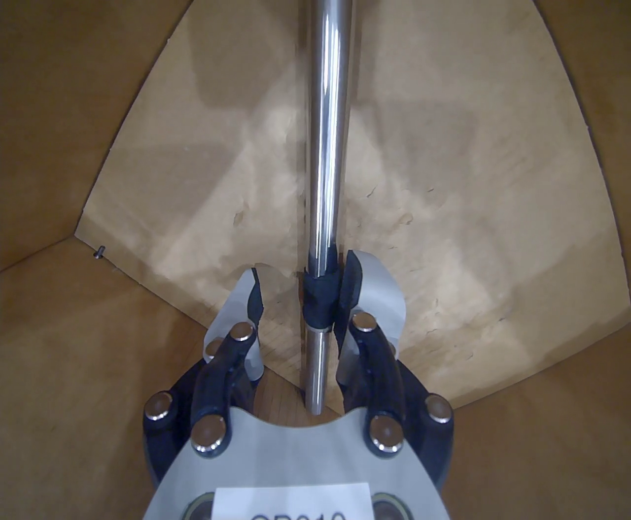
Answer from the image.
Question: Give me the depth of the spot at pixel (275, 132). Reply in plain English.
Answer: The range from the camera to the spot at pixel (275, 132) is 11.5 cm.

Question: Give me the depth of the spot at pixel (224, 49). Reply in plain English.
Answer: The range from the camera to the spot at pixel (224, 49) is 10.0 cm.

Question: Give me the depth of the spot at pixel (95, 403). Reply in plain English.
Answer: The range from the camera to the spot at pixel (95, 403) is 11.4 cm.

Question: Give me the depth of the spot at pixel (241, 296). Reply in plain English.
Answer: The range from the camera to the spot at pixel (241, 296) is 10.8 cm.

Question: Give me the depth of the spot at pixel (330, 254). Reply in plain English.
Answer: The range from the camera to the spot at pixel (330, 254) is 12.8 cm.

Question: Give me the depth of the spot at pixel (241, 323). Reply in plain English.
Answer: The range from the camera to the spot at pixel (241, 323) is 9.0 cm.

